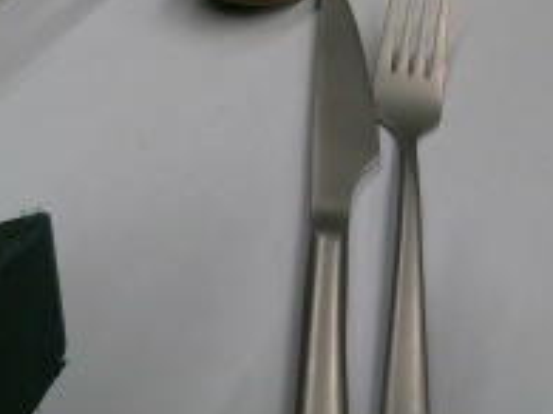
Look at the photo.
Input: From this vantage point, how far off is the spot at (290, 180)?
Output: about 18 cm
Input: How far does the spot at (378, 126) sit from the knife at (336, 208)?
Output: about 4 cm
Input: Which is closer to where the photo was taken from, the spot at (15, 384) or the fork at (406, 239)?
Output: the spot at (15, 384)
Input: How far is the spot at (137, 146) from me, looking through this camera?
Output: about 19 cm
Input: Measure the spot at (290, 180) to the fork at (406, 239), straight line.
Output: about 4 cm
